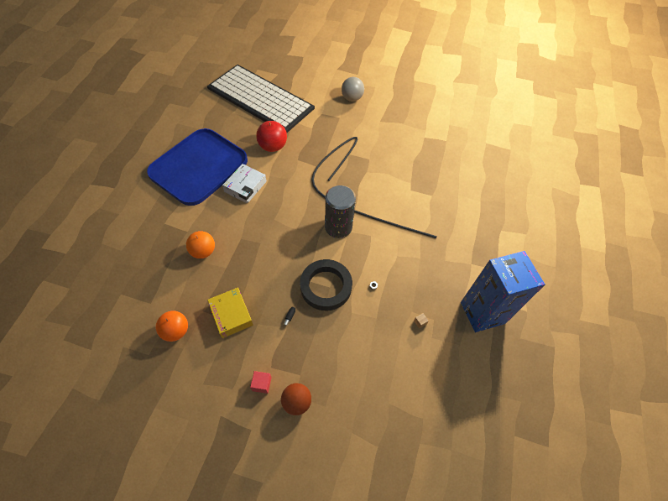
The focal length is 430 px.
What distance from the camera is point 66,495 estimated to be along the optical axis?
726 millimetres

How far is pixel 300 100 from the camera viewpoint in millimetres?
1228

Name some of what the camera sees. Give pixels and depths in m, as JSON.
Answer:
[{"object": "cube", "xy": [261, 382], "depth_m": 0.802}, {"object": "box", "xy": [244, 183], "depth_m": 1.051}]

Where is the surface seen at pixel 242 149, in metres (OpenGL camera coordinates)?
(-0.242, 0.266, -1.127)

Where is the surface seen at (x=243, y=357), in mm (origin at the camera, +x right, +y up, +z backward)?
(-182, -214, -857)

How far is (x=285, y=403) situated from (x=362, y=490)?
19.9 centimetres

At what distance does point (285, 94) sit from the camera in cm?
123.9

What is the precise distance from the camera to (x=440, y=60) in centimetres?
137.0

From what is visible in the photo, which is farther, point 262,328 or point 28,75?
point 28,75

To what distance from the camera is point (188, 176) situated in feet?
3.571

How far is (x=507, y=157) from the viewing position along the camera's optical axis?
115.8 centimetres

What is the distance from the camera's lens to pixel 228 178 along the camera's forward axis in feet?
3.561

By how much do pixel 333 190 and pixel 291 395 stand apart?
42.8cm

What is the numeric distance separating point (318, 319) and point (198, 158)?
55.1 centimetres

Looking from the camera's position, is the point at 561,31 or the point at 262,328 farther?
the point at 561,31

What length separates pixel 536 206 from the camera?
107.4 cm

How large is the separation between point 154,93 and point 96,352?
0.774 metres

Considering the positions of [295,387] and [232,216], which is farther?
[232,216]
